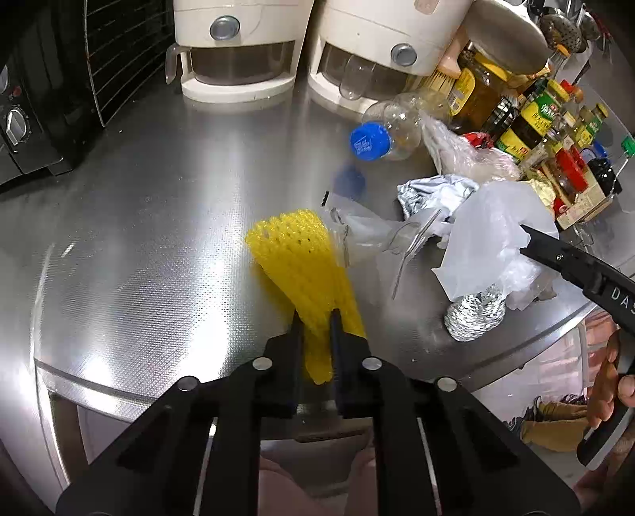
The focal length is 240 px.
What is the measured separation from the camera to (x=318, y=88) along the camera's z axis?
0.827ft

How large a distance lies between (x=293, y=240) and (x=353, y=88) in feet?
0.74

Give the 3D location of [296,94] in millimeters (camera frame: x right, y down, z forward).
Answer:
(-26, -194, 247)

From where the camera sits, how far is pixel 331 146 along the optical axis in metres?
0.21

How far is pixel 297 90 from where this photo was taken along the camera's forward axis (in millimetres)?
252

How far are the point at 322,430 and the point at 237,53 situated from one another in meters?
0.32

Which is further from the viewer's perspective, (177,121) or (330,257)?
(177,121)

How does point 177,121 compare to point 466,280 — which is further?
point 177,121

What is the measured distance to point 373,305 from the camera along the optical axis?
0.15 metres

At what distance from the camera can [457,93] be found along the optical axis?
0.25m

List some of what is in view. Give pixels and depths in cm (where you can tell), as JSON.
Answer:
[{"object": "black oven", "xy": [23, 118]}, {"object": "silver wrapper", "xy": [432, 190], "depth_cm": 15.6}, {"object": "crumpled foil ball", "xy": [474, 313], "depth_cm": 12.9}, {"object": "yellow foam fruit net", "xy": [301, 262]}, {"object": "counter", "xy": [158, 222], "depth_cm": 14.6}, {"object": "blue cap", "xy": [378, 129], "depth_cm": 16.8}]

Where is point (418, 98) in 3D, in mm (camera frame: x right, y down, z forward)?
(102, -159, 194)

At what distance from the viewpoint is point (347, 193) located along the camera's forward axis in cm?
19.0

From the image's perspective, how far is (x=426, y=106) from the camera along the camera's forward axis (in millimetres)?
197

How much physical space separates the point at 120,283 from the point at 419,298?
0.21 meters

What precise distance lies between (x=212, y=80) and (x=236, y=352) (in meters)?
0.27

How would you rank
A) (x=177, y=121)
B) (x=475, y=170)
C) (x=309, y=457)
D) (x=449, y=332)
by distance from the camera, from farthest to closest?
(x=177, y=121) > (x=475, y=170) > (x=449, y=332) > (x=309, y=457)

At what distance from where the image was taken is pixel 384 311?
15.3 centimetres
